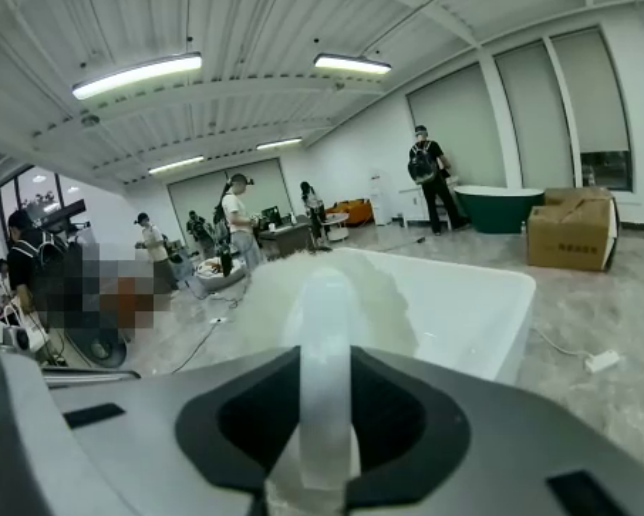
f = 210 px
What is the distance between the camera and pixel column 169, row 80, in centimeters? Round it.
171

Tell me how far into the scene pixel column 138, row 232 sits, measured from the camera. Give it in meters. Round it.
4.53

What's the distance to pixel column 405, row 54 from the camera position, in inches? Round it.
92

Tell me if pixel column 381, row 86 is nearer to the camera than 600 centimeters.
Yes

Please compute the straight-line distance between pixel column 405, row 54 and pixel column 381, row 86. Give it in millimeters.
914

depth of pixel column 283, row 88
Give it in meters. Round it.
2.51

